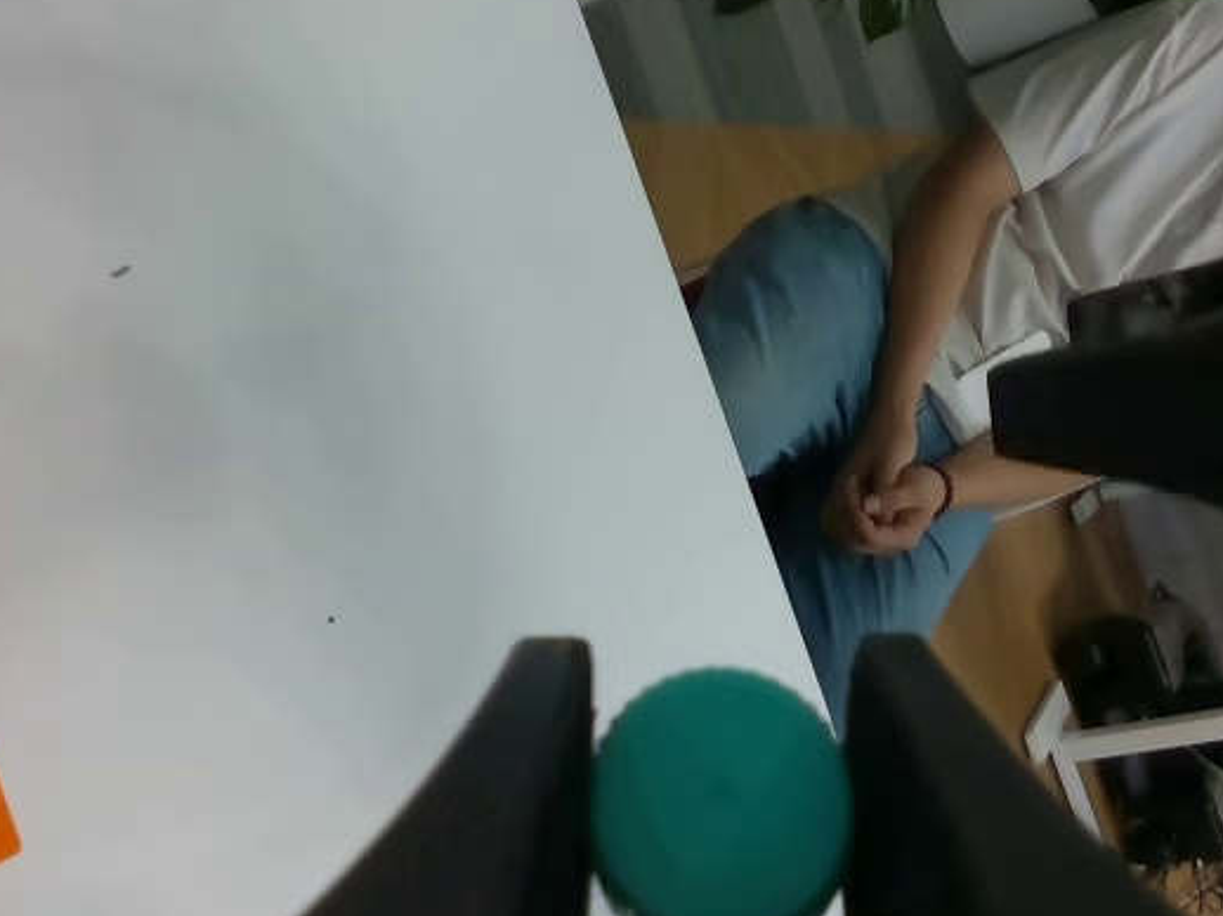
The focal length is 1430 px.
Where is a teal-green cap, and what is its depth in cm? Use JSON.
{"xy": [721, 780], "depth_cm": 11.0}
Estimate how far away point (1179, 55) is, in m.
1.145
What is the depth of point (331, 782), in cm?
41.0
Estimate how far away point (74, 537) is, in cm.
36.3
